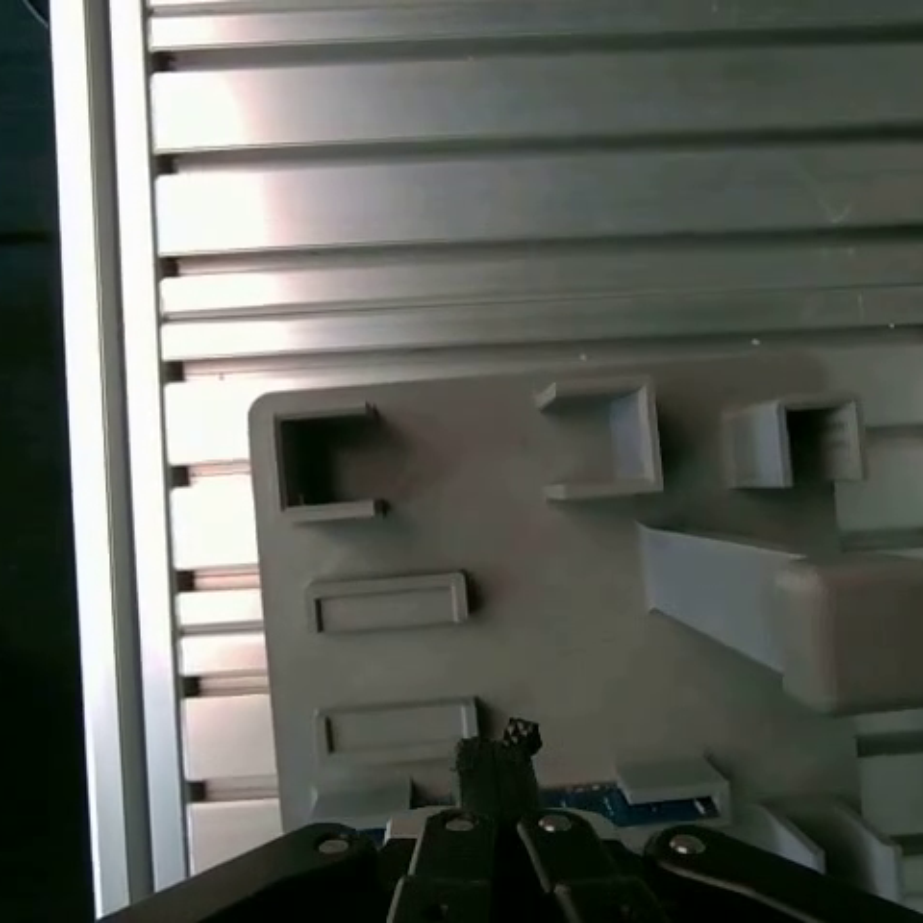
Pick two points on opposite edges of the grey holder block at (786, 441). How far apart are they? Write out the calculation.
Physical size ≈ 4.6 cm
Opposite edges: (725, 448), (861, 434)
Apparent size = √((861 - 725)² + (448 - 434)²) = 137 px
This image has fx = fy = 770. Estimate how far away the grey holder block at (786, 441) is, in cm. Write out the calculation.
Depth = focal length · physical size / apparent size = 770 · 4.6 / 137 = 25.9 cm
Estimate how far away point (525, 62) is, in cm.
29.3
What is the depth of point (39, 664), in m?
1.095
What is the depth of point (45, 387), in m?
1.103
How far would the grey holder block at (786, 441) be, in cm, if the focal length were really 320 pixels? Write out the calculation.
Depth = focal length · physical size / apparent size = 320 · 4.6 / 137 = 10.7 cm
